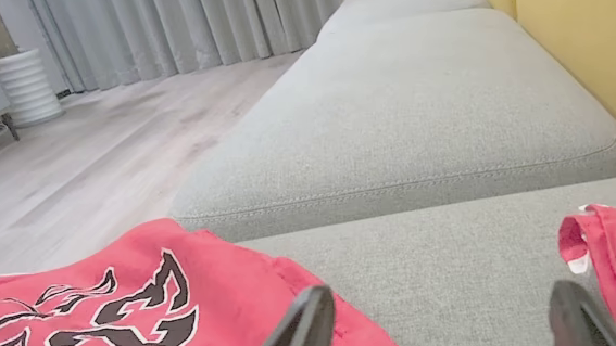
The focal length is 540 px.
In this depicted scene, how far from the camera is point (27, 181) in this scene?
2.282 m

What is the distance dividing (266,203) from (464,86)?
32.0 centimetres

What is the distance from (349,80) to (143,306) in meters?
0.614

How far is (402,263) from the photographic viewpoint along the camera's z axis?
32.4 centimetres

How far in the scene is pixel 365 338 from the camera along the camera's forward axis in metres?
0.236

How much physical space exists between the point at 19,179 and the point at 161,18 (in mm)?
1759

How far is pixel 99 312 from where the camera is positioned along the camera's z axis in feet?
1.176

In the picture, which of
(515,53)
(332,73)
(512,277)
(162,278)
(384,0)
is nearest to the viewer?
(512,277)

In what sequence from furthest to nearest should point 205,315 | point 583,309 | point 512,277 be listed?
point 205,315
point 512,277
point 583,309

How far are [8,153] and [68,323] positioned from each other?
2781 mm

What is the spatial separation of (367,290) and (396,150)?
0.313m

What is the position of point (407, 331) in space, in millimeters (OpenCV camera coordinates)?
(48, 79, 257)

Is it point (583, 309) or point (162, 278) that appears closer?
point (583, 309)

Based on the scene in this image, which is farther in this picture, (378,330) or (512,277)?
(512,277)

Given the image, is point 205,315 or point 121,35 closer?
point 205,315

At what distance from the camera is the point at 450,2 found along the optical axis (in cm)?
167.2

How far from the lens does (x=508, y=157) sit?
1.764ft

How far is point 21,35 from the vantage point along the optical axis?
3758mm

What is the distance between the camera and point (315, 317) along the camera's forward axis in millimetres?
96

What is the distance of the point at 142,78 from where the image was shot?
394.2 centimetres

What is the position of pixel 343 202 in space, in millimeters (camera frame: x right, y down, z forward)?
(37, 31, 574)

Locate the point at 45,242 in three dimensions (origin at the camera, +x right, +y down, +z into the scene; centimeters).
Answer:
(-70.1, 19.9, 162.7)

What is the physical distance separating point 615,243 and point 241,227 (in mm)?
439
